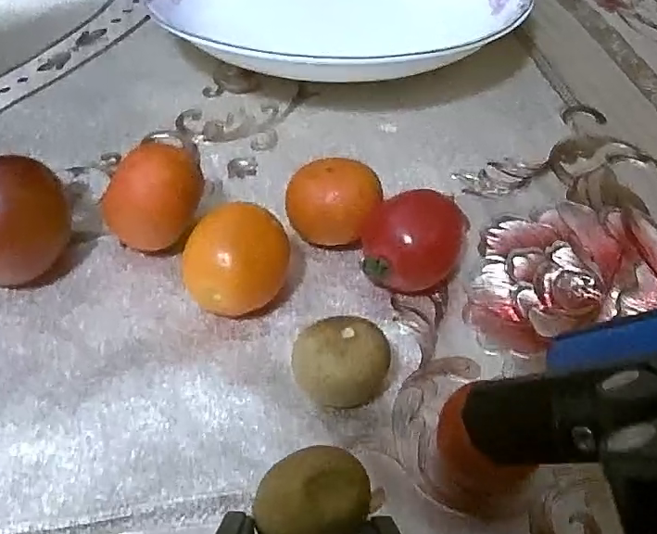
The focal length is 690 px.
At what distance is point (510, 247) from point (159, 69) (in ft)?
0.57

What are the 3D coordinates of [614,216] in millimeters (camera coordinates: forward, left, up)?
(238, -104, 21)

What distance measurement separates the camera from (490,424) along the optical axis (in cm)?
13.4

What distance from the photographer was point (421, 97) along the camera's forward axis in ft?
0.93

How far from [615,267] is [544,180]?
0.152ft

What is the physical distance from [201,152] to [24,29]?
154 millimetres

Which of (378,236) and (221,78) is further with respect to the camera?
(221,78)

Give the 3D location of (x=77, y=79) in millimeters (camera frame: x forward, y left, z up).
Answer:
(294, 113, 89)

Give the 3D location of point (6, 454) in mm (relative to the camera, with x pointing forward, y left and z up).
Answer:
(170, 89, -50)

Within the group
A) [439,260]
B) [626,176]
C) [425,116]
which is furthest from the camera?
[425,116]

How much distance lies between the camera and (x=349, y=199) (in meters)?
0.21

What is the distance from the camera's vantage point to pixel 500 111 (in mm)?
279

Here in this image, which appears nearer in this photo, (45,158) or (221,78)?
(45,158)

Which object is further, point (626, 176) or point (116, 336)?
point (626, 176)

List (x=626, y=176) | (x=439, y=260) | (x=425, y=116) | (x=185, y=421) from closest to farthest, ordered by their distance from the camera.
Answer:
(x=185, y=421) → (x=439, y=260) → (x=626, y=176) → (x=425, y=116)

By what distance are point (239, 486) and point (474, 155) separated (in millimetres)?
155

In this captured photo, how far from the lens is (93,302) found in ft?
0.68

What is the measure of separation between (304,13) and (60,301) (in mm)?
188

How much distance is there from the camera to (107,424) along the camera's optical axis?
179mm

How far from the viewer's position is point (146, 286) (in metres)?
0.21

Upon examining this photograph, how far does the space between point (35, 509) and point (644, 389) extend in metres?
0.15

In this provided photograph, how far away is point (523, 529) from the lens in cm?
16.1

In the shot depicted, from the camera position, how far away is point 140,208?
0.668 ft
